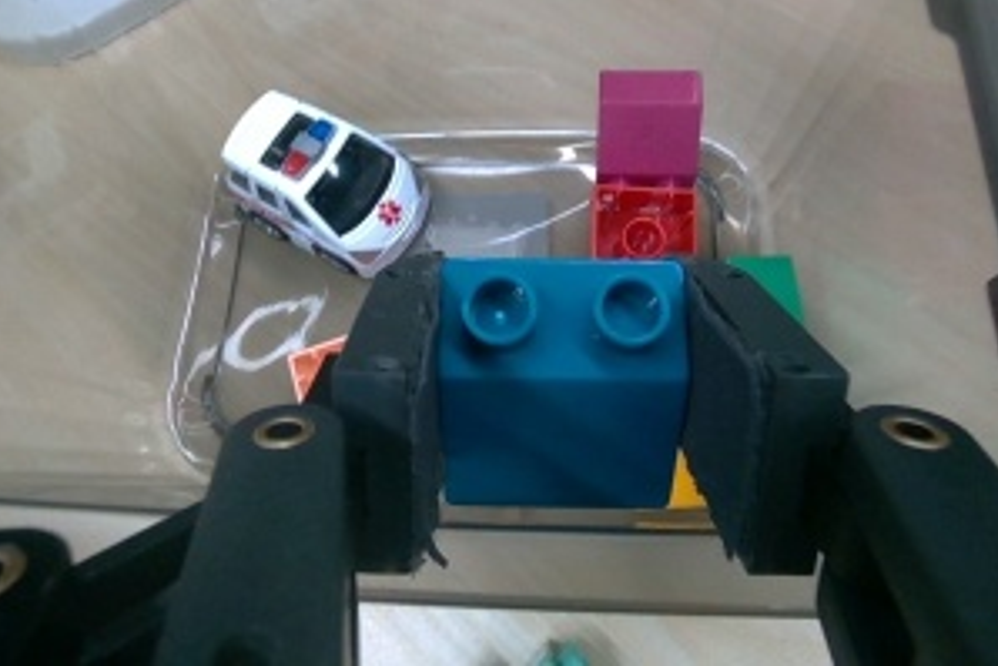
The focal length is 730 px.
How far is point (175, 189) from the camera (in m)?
0.27
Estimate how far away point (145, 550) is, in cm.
6.3
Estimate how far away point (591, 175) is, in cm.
25.6
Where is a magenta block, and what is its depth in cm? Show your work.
Location: (651, 102)
Endpoints: (649, 71), (649, 185)
Apparent size = 185 - 71 = 114 px
Real size ≈ 3.5 cm
Depth = focal length × real size / apparent size = 730 × 3.5 / 114 = 22.4 cm
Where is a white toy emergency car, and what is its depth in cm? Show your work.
Location: (326, 189)
Endpoints: (229, 138), (418, 233)
Apparent size = √((418 - 229)² + (233 - 138)²) = 212 px
Real size ≈ 6.6 cm
Depth = focal length × real size / apparent size = 730 × 6.6 / 212 = 22.7 cm
